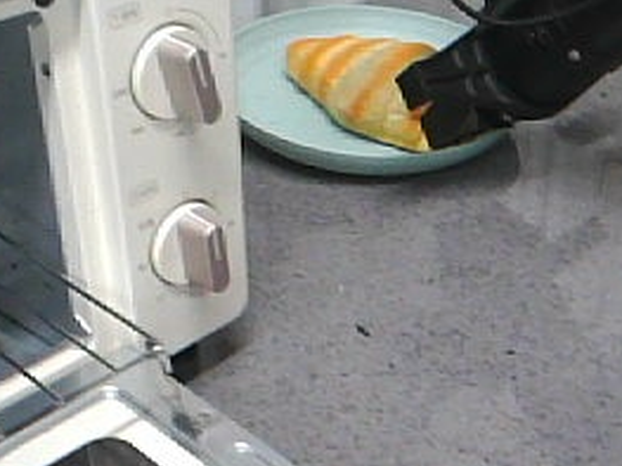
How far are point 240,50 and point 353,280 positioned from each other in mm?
267

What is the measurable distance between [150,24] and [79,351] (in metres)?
0.137

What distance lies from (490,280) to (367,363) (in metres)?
0.091

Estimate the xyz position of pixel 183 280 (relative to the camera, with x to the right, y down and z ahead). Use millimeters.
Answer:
(-52, 19, 475)

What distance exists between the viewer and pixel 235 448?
43.1 centimetres

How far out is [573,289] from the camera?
573 millimetres

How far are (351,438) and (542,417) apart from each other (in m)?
0.083

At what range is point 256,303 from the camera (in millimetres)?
575

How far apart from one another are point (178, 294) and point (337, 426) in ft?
0.288

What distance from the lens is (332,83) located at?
2.415 ft

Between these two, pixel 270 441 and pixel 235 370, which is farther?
pixel 235 370

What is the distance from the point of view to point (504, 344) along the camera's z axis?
1.765 ft

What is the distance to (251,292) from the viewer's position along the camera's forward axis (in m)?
0.583

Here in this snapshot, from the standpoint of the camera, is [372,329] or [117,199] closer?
[117,199]

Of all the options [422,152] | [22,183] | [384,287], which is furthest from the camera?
[422,152]

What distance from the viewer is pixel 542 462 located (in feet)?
1.537

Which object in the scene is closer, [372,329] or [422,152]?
[372,329]

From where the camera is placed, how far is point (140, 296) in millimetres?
464

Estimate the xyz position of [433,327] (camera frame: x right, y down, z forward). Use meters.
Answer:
(0.059, 0.045, 0.551)

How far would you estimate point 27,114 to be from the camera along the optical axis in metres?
0.449

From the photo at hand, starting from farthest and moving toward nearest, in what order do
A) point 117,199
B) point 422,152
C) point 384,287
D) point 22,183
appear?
point 422,152 → point 384,287 → point 22,183 → point 117,199

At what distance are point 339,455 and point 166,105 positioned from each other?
0.158m

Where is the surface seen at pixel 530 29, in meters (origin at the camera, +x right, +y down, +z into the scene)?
(0.115, -0.106, 0.609)
